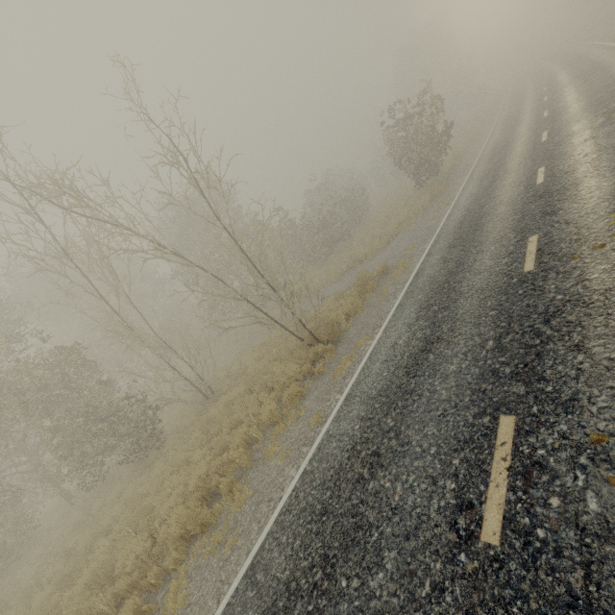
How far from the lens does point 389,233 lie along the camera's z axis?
18391mm

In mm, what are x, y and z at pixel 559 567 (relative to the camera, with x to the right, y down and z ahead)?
(2062, 2125, 2514)

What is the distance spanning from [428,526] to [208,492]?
6.32 metres

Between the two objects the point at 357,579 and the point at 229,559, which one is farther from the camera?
the point at 229,559

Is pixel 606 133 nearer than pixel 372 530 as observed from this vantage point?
No

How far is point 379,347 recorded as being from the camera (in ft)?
25.5

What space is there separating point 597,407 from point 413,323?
4301 millimetres

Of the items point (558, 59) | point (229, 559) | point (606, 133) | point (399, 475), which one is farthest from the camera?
point (558, 59)

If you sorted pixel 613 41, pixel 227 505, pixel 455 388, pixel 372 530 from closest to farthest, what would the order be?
pixel 372 530, pixel 455 388, pixel 227 505, pixel 613 41

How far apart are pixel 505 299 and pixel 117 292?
1232 cm

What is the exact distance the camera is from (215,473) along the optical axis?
8.23m

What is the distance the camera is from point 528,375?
4137mm

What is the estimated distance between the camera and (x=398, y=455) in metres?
4.52

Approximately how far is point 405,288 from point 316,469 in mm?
6209

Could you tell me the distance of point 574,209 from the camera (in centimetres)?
674

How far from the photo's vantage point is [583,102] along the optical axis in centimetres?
1295

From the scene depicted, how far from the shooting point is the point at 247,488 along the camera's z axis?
6824 mm

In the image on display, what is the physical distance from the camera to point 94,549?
9617 mm

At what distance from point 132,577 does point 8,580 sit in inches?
451

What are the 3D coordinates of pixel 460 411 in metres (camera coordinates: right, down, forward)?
(2.19, 1.49, 4.40)

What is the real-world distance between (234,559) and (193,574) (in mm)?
1171

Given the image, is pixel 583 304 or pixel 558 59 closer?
pixel 583 304
